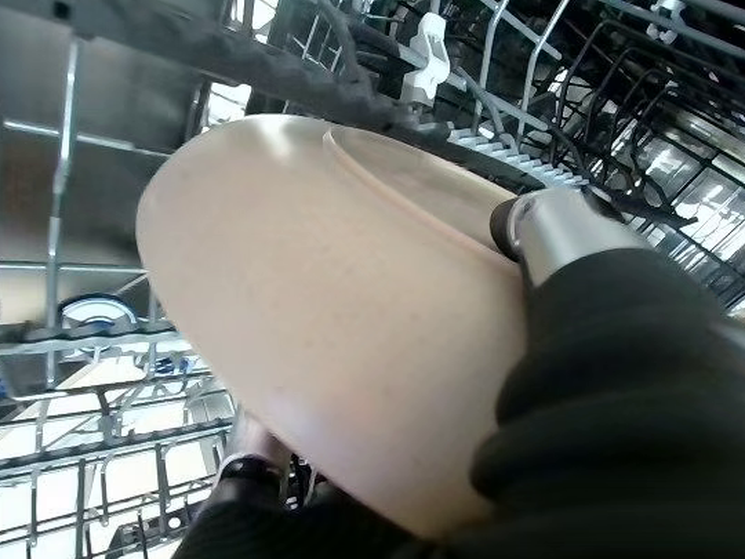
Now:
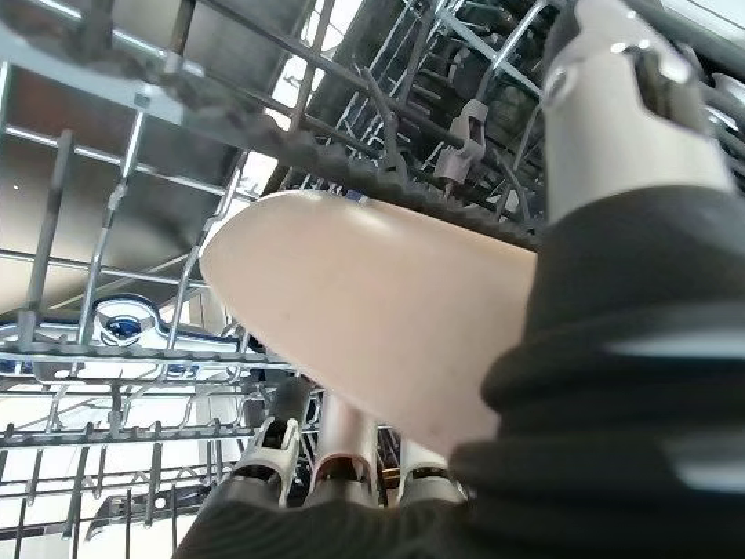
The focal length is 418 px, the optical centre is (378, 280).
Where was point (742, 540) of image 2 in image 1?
on the gripper
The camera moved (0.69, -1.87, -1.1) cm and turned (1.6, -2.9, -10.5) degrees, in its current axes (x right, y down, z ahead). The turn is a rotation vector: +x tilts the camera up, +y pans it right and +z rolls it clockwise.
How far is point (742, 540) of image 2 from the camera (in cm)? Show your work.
Match in image 1: it moves with the camera, so can't triangulate
Depth by eye: about 4.1 cm
